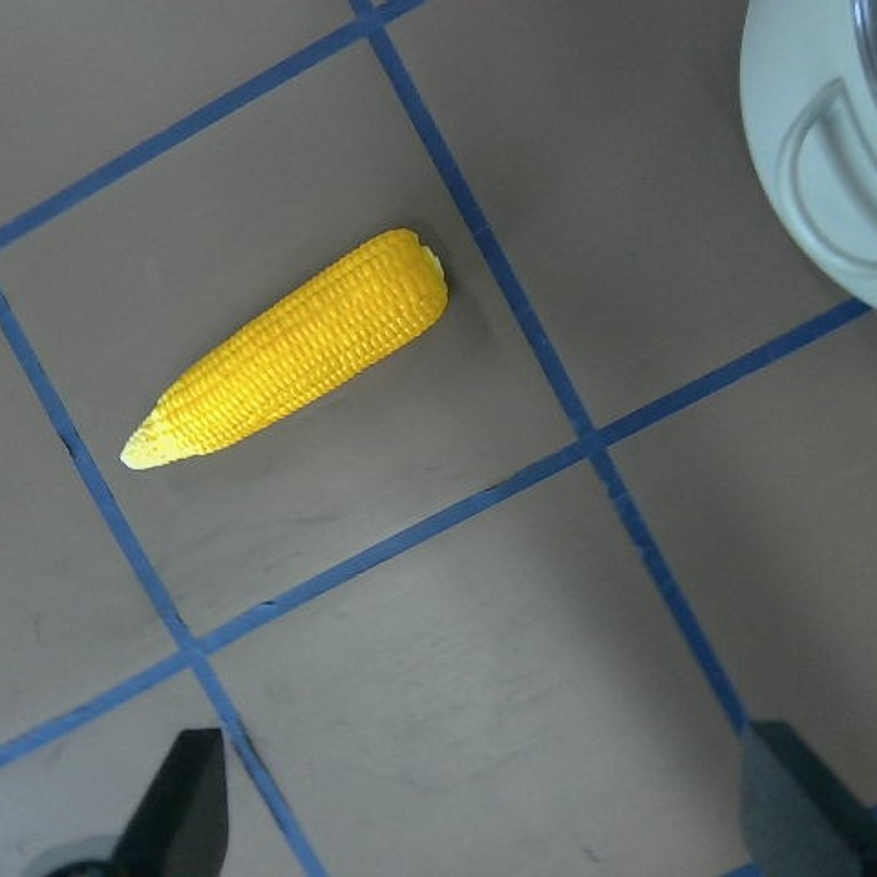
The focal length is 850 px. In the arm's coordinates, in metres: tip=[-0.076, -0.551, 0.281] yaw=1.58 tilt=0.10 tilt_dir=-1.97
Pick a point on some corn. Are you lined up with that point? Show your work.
Corn: pixel (371, 302)
Where the gripper would land: (482, 516)
Error right in the picture ≈ -0.050 m
Error up in the picture ≈ 0.105 m
Picture right, in the arm's axes = (cos(yaw), sin(yaw)) = (cos(1.58), sin(1.58)) = (-0.009, 1.000)
Picture up, in the arm's axes = (-sin(yaw), cos(yaw)) = (-1.000, -0.009)
Move = error right × picture right + error up × picture up = -0.050 × (-0.009, 1.000) + 0.105 × (-1.000, -0.009) = (-0.105, -0.051) m
New position = tip + move = (-0.076, -0.551) + (-0.105, -0.051) = (-0.181, -0.602) m
Distance to move = √((-0.105)² + (-0.051)²) = 0.117 m
Lined up (within 0.02 m)? 0.117 ≥ 0.02, so no
